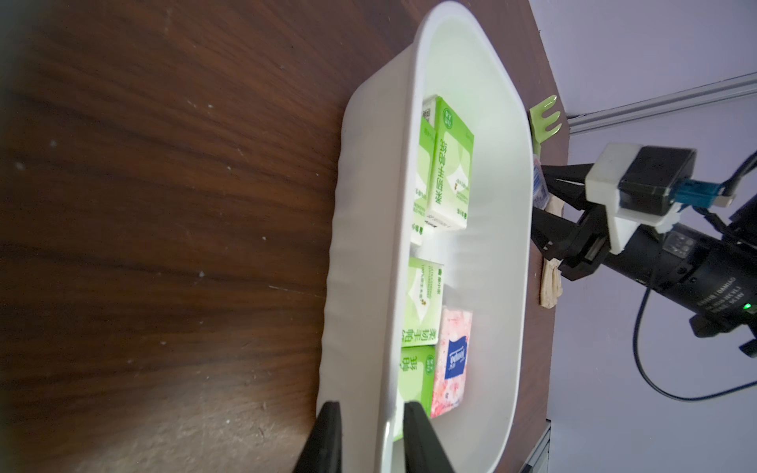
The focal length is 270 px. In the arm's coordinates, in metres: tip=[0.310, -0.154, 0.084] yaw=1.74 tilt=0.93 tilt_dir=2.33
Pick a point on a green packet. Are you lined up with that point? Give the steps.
Green packet: at (427, 143)
Going straight down, the gripper lands at: (376, 402)
Error right in the image ≈ 0.077 m
Error up in the image ≈ 0.115 m
Image right, in the arm's axes = (cos(yaw), sin(yaw)) = (cos(1.74), sin(1.74)) = (-0.168, 0.986)
Image up, in the arm's axes = (-sin(yaw), cos(yaw)) = (-0.986, -0.168)
Move = error right × image right + error up × image up = 0.077 × (-0.168, 0.986) + 0.115 × (-0.986, -0.168) = (-0.126, 0.057) m
Target = tip + move = (0.310, -0.154) + (-0.126, 0.057) = (0.184, -0.097) m
Length of the move = √((-0.126)² + 0.057²) = 0.138 m
Lined up (within 0.02 m)? 0.138 ≥ 0.02, so no
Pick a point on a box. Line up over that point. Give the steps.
Box: at (448, 192)
Going straight down, the gripper lands at: (376, 402)
Error right in the image ≈ 0.100 m
Error up in the image ≈ 0.088 m
Image right, in the arm's axes = (cos(yaw), sin(yaw)) = (cos(1.74), sin(1.74)) = (-0.168, 0.986)
Image up, in the arm's axes = (-sin(yaw), cos(yaw)) = (-0.986, -0.168)
Move = error right × image right + error up × image up = 0.100 × (-0.168, 0.986) + 0.088 × (-0.986, -0.168) = (-0.104, 0.084) m
Target = tip + move = (0.310, -0.154) + (-0.104, 0.084) = (0.206, -0.070) m
Length of the move = √((-0.104)² + 0.084²) = 0.134 m
Already lined up (within 0.02 m)? 0.134 ≥ 0.02, so no
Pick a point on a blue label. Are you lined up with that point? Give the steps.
Blue label: at (458, 347)
Going straight down, the gripper lands at: (376, 402)
Error right in the image ≈ 0.126 m
Error up in the image ≈ -0.019 m (measured in the arm's xy plane; from this camera angle, the point appears above the landing spot)
Image right, in the arm's axes = (cos(yaw), sin(yaw)) = (cos(1.74), sin(1.74)) = (-0.168, 0.986)
Image up, in the arm's axes = (-sin(yaw), cos(yaw)) = (-0.986, -0.168)
Move = error right × image right + error up × image up = 0.126 × (-0.168, 0.986) + (-0.019) × (-0.986, -0.168) = (-0.002, 0.127) m
Target = tip + move = (0.310, -0.154) + (-0.002, 0.127) = (0.308, -0.027) m
Length of the move = √((-0.002)² + 0.127²) = 0.127 m
Lined up (within 0.02 m)? 0.127 ≥ 0.02, so no
